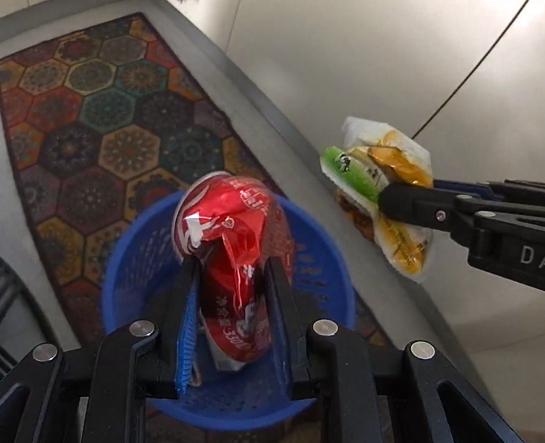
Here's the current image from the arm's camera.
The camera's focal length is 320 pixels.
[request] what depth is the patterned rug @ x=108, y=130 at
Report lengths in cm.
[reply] 60.1 cm
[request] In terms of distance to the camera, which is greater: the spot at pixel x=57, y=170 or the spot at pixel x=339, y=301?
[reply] The spot at pixel x=57, y=170
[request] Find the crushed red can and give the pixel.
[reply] x=233, y=235
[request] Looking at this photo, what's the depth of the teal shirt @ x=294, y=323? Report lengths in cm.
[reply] Not found
